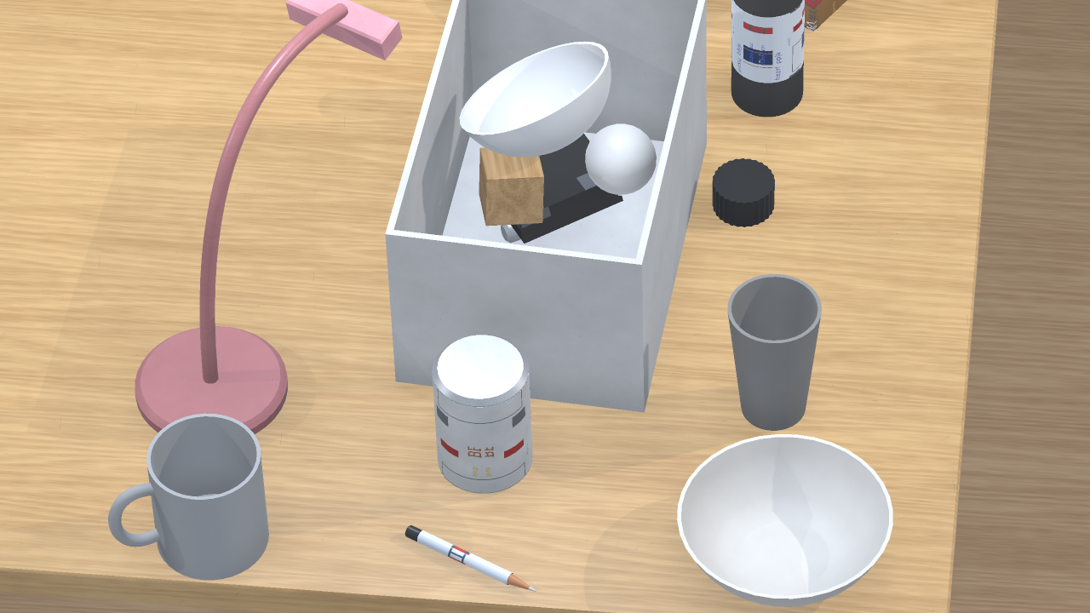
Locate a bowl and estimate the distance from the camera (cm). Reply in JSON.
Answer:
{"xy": [540, 100], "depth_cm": 407.2}

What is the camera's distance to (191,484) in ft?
12.864

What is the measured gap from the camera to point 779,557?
3.877 m

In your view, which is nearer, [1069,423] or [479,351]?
[479,351]

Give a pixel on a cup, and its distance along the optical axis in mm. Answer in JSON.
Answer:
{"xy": [774, 347], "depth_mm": 3883}

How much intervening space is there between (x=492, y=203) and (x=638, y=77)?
0.196m

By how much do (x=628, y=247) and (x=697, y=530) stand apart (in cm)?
32.7

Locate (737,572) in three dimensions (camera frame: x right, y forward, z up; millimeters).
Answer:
(147, 3866, -203)

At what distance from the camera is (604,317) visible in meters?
3.913

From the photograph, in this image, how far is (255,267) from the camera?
4.103m

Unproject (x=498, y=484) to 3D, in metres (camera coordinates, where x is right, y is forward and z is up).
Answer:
(-0.036, 3.922, -0.137)

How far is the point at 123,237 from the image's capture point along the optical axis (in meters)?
4.129

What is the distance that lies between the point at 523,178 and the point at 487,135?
5.2 cm

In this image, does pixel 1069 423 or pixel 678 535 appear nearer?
pixel 678 535

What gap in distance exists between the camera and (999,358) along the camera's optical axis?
5.195m

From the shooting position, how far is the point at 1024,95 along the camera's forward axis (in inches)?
214.61

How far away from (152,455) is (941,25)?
2.753 feet

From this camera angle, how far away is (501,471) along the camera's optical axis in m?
3.912
